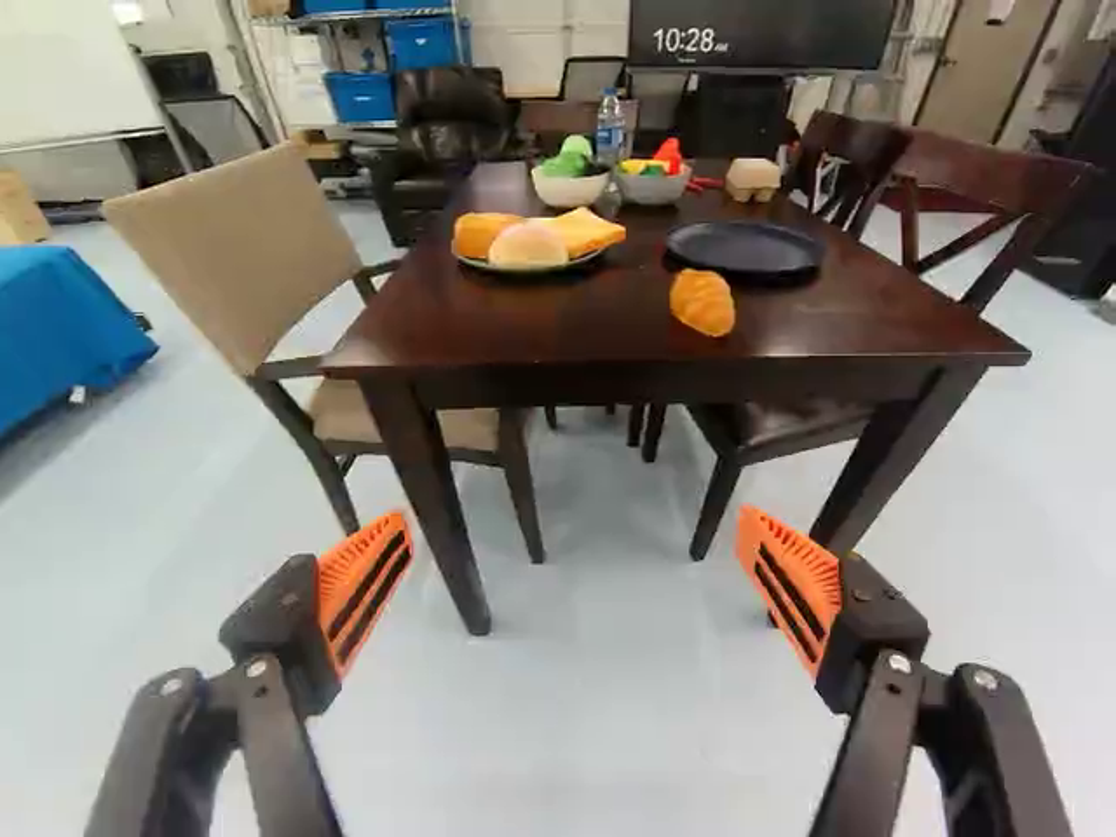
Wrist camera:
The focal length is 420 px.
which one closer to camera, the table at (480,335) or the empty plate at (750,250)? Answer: table
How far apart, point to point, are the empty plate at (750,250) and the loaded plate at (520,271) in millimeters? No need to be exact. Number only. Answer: 394
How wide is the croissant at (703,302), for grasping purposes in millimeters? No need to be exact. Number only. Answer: 73
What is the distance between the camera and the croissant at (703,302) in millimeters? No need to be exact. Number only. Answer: 470
